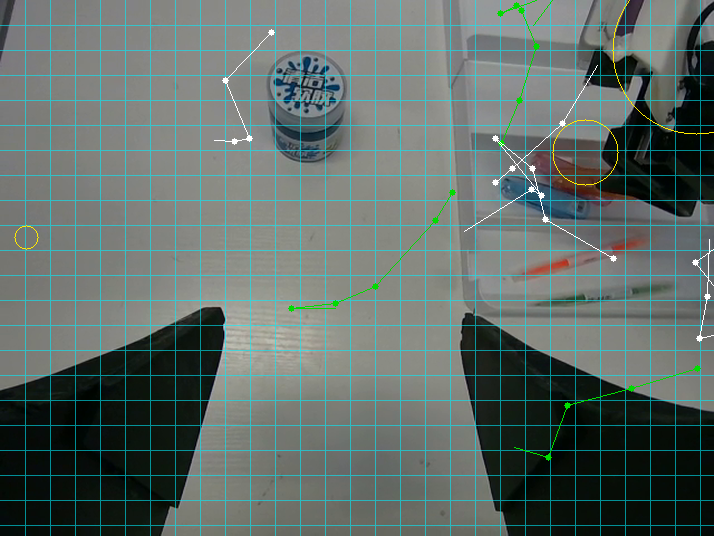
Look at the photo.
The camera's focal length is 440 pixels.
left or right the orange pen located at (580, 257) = right
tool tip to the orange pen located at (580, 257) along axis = 18.9 centimeters
